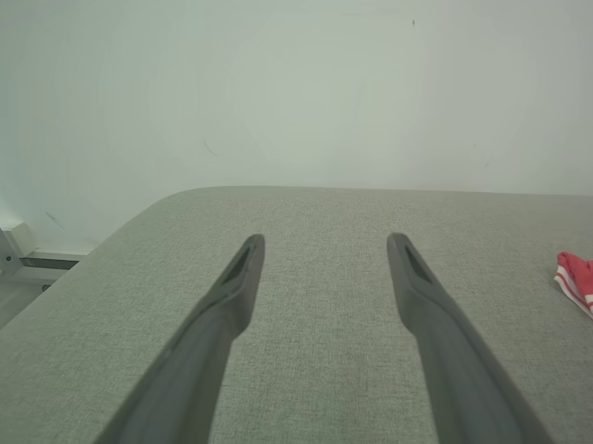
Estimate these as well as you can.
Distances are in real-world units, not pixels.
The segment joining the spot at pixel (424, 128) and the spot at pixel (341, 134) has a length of 16.5 centimeters.
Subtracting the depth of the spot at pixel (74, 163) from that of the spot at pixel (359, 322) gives -49.2 centimeters.
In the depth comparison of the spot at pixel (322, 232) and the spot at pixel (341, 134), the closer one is the spot at pixel (322, 232).
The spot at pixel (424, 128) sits 58.9 centimeters from the camera.
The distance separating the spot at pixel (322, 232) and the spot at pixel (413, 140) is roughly 37.1 centimeters.
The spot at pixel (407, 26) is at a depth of 51.4 centimeters.
